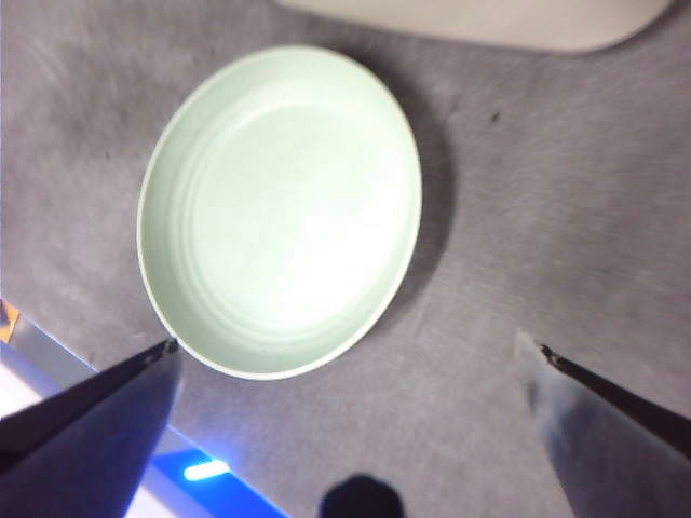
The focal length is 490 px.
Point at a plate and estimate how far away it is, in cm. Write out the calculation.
Location: (280, 210)
Endpoints: (279, 48), (279, 378)
Span in pixels = 378 - 48 = 330 px
Actual span ≈ 19.9 cm
Distance from the camera = focal length × actual span / span in pixels = 490 × 19.9 / 330 = 29.5 cm
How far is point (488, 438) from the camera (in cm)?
24.8
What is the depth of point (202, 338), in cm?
31.0
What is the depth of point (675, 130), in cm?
22.9
